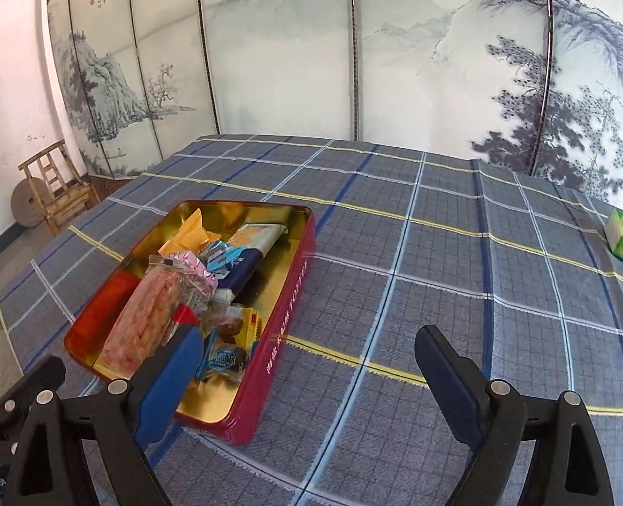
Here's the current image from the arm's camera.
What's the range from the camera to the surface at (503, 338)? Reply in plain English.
Maybe 8.7 inches.
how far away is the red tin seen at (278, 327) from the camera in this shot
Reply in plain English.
That's 8.5 inches.
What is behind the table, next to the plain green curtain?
There is no plain green curtain; behind the table are pale panels painted with trees and mountains.
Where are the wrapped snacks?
The wrapped snacks are inside the open tin on the table.
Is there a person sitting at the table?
No, nobody is visible.
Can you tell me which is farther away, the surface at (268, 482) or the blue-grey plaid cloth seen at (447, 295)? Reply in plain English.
The blue-grey plaid cloth seen at (447, 295) is the farther one.
